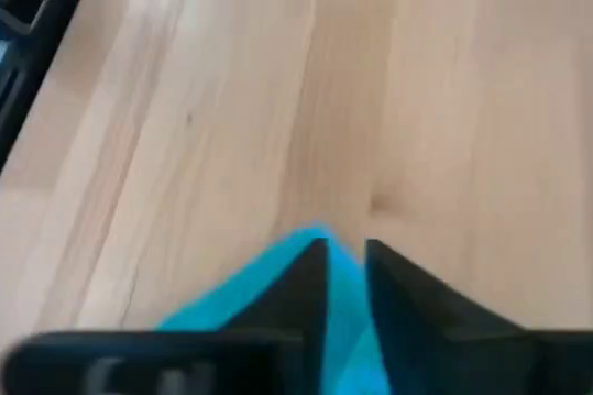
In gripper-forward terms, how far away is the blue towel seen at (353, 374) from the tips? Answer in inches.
0.4
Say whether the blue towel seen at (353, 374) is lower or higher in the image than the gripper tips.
lower
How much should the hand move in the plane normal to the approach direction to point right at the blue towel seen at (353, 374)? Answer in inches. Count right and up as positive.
(0.1, -2.3)
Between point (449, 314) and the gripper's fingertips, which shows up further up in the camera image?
the gripper's fingertips
